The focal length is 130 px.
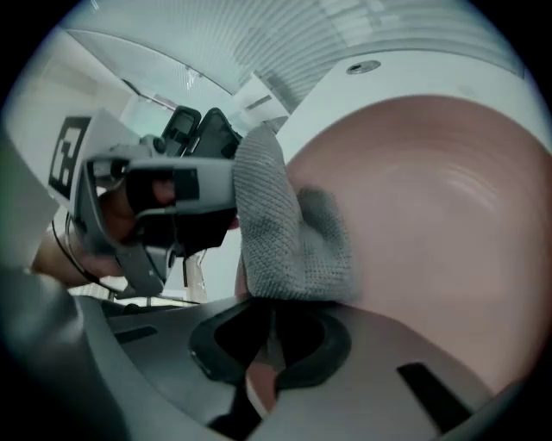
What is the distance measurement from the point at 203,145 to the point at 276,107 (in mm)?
471

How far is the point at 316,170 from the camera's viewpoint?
102 mm

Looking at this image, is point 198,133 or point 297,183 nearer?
point 297,183

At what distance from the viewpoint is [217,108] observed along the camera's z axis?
1.878 ft

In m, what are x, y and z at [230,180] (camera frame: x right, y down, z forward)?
(-0.026, -0.024, 0.070)

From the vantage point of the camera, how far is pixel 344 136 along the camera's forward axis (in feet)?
0.273

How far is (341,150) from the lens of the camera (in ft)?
0.298

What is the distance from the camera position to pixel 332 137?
85 millimetres

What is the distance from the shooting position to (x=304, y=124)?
16.9 centimetres

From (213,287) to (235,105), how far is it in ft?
3.143

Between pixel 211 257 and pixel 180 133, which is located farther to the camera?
pixel 180 133

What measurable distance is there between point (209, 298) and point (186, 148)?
0.748m

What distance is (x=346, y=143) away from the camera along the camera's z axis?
8.6 centimetres

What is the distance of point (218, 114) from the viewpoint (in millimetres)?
595

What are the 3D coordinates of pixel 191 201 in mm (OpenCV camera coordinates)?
(-45, -12, 62)

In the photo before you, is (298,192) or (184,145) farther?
(184,145)

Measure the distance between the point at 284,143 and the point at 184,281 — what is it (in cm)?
340.0
